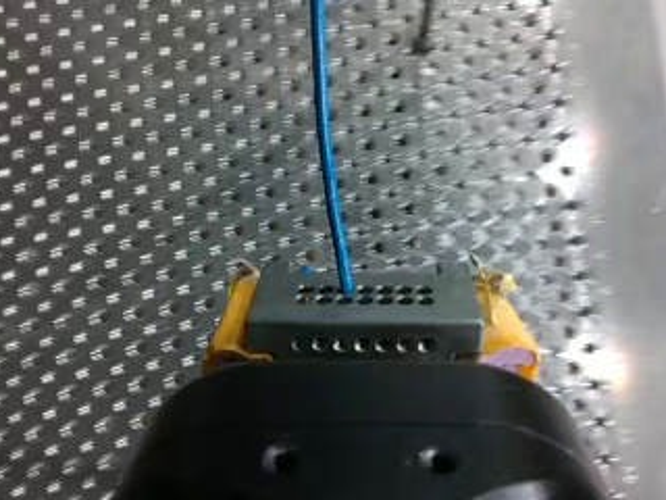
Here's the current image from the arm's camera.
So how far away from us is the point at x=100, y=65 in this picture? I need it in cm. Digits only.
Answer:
39.5
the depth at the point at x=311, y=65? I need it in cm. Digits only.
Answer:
37.9
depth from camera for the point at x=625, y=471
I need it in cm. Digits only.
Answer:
33.9
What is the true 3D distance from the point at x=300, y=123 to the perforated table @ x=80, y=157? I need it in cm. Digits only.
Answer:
13.6
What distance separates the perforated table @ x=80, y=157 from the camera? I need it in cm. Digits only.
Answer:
39.2
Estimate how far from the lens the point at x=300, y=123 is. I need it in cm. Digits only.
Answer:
37.8
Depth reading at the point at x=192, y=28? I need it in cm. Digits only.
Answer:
39.3
